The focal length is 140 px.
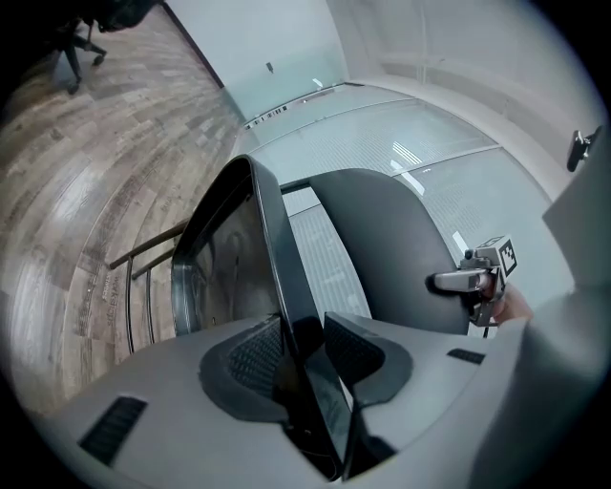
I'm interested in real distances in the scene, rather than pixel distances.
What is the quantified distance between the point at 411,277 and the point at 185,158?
4.798 feet

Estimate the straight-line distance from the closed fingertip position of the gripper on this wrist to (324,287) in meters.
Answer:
0.47

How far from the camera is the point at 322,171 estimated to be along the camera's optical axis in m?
0.82

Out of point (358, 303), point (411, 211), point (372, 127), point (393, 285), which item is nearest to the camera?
point (393, 285)

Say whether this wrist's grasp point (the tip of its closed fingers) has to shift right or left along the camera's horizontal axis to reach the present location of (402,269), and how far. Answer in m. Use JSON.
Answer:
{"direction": "right", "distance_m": 0.147}

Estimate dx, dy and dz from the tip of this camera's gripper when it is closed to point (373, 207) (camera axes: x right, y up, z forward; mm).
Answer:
(113, 119, 128)

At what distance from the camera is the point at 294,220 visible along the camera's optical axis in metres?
0.73

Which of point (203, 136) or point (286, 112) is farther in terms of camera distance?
point (286, 112)

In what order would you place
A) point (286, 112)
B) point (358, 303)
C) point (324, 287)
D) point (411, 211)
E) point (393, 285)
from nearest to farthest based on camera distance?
1. point (393, 285)
2. point (411, 211)
3. point (358, 303)
4. point (324, 287)
5. point (286, 112)

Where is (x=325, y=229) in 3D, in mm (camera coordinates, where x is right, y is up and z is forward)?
(91, 69, 666)

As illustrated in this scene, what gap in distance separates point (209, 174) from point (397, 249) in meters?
1.49

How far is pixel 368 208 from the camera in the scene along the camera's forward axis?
0.24 m

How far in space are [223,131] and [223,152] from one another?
0.51 meters

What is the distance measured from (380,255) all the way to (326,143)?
107.1cm

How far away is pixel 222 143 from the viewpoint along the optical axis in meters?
1.44

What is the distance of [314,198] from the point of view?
728 mm

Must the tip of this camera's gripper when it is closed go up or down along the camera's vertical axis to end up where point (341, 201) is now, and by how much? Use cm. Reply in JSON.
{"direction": "up", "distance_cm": 13.1}

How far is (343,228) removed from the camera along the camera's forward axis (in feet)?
0.77

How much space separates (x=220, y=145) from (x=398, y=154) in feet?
6.00

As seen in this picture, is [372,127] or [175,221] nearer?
[175,221]

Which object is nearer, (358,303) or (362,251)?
(362,251)

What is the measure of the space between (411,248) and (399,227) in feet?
0.14

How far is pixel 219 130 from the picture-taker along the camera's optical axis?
142.0 cm

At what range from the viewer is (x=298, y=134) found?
118.0cm

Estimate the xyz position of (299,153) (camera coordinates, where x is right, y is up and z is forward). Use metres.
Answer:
(-0.048, 0.705, 1.003)

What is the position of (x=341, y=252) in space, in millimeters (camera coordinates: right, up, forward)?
(152, -35, 600)

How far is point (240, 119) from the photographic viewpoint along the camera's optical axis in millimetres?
2315
